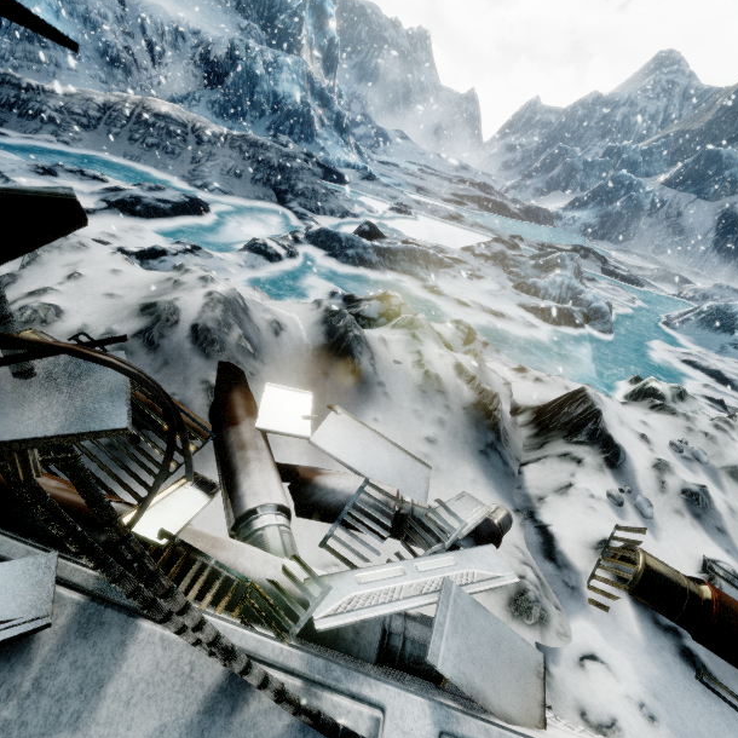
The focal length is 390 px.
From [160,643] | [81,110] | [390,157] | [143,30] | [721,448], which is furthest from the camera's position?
[390,157]

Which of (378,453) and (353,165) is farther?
(353,165)

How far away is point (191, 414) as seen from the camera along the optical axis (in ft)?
7.07

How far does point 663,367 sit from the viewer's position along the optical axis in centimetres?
958

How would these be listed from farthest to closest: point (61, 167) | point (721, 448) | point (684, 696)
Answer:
point (61, 167) → point (721, 448) → point (684, 696)

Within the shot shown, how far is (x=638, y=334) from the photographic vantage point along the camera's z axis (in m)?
12.3

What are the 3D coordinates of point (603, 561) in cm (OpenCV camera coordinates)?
(142, 117, 238)

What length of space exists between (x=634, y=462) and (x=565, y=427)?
617 millimetres

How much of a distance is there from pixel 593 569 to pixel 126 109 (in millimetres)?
16844

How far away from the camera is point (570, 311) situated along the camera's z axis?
9.86m

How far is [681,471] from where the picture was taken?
3135 millimetres

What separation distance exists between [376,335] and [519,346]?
507 cm

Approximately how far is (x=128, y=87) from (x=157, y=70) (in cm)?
283

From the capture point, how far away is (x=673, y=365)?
9.69 metres

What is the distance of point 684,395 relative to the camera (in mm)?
6550

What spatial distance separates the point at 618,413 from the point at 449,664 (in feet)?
10.2

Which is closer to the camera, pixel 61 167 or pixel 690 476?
pixel 690 476

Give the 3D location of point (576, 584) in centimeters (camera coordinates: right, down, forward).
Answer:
(121, 126, 228)

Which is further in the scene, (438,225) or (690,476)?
(438,225)

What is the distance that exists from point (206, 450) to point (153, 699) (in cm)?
133

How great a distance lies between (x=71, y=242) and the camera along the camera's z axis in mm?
3302

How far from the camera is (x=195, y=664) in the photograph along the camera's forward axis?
1.25 m

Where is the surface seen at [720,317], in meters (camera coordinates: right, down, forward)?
(10.91, -1.61, 12.07)
